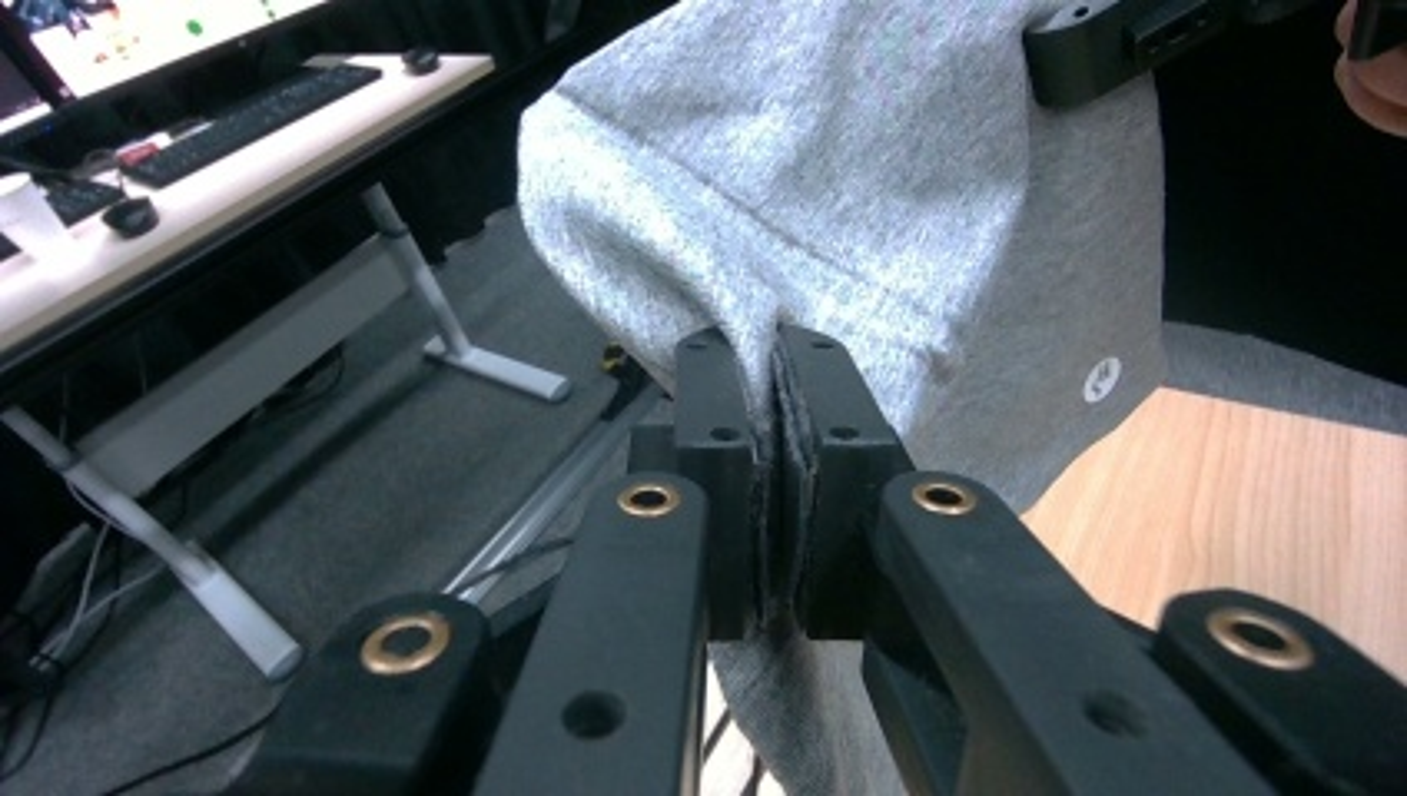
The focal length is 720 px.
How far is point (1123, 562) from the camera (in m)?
0.44
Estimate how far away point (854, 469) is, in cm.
8.5
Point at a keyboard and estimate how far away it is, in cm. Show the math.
Position in the image: (320, 87)
Edge pixels: (137, 178), (356, 66)
Span in pixels = √((356 - 137)² + (178 - 66)²) = 246 px
True span ≈ 42.8 cm
Depth = focal length · true span / span in pixels = 720 · 42.8 / 246 = 125.3 cm
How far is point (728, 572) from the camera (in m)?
0.09
